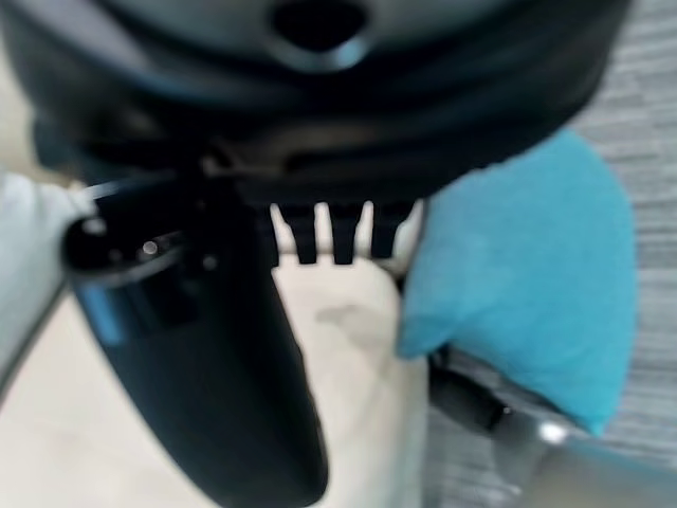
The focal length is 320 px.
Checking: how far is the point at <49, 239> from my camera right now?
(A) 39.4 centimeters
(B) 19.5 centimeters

A

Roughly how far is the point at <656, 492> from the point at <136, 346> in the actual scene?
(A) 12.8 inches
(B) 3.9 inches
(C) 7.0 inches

A

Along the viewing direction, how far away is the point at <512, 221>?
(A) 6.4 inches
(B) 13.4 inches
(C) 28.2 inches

B

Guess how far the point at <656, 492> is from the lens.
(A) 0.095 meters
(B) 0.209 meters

B

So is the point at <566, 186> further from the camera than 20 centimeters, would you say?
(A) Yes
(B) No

A

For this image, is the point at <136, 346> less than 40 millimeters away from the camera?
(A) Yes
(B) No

B

